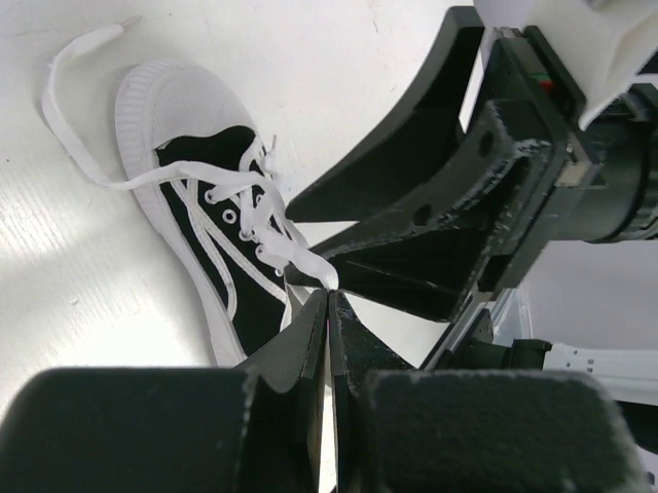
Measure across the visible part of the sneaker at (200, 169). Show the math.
Actual span ≈ 9.0 cm
Endpoints: (144, 210), (255, 131)
Span in the image = √((255 − 144)² + (210 − 131)²) = 136 px
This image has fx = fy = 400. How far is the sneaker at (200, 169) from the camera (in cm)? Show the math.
Distance = focal length × actual span ÷ span in the image = 400 × 9.0 ÷ 136 = 26.5 cm
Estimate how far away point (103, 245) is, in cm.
24.3
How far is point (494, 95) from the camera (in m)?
0.146
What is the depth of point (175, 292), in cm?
27.8
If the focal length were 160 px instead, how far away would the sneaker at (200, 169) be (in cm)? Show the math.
Distance = focal length × actual span ÷ span in the image = 160 × 9.0 ÷ 136 = 10.6 cm
